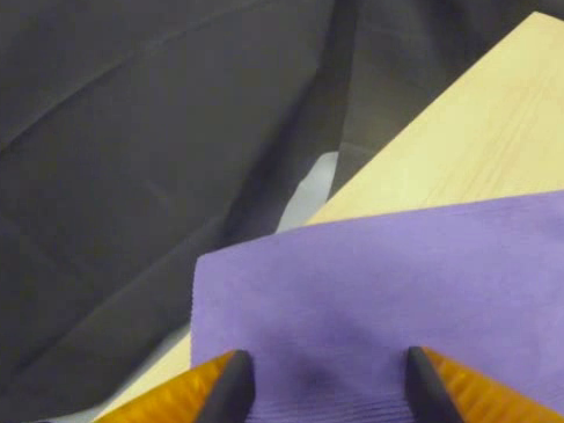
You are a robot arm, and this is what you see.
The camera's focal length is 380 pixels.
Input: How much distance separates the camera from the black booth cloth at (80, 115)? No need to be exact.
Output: About 44 cm
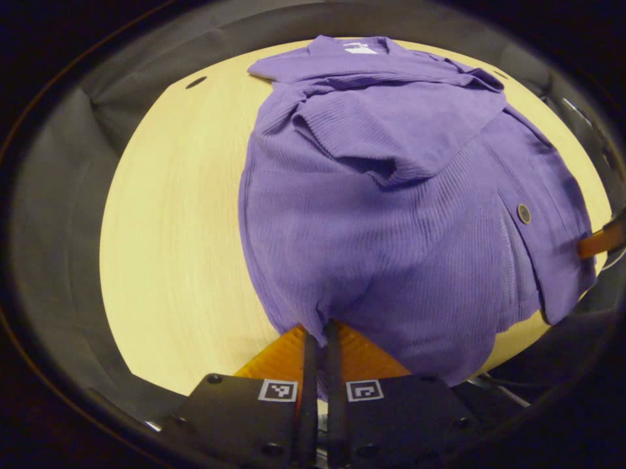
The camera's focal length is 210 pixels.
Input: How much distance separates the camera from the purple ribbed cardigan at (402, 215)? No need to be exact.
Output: About 15 cm
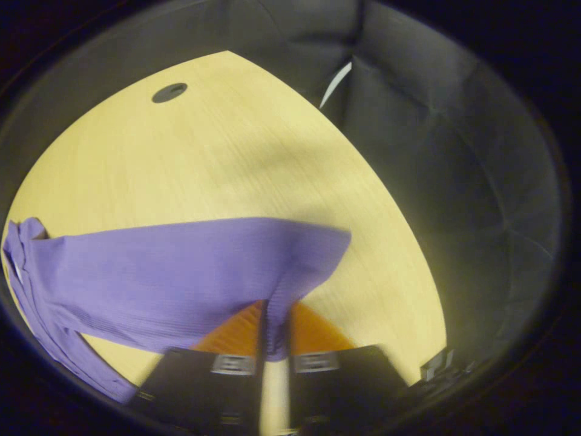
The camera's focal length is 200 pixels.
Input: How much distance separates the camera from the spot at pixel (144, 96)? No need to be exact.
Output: About 18 cm
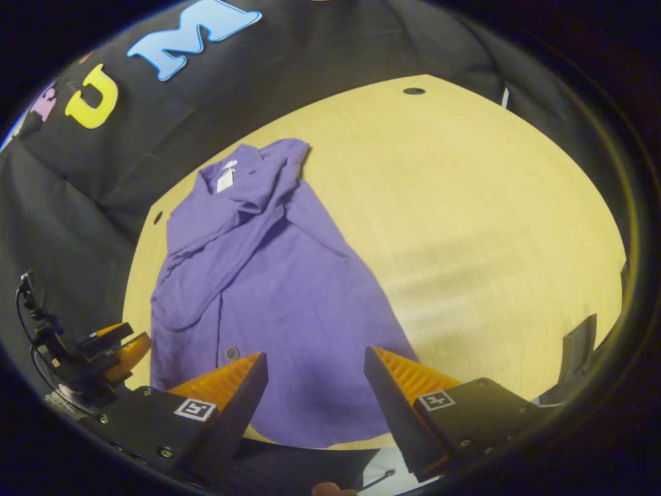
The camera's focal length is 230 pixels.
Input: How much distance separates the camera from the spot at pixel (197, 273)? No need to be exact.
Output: About 29 cm
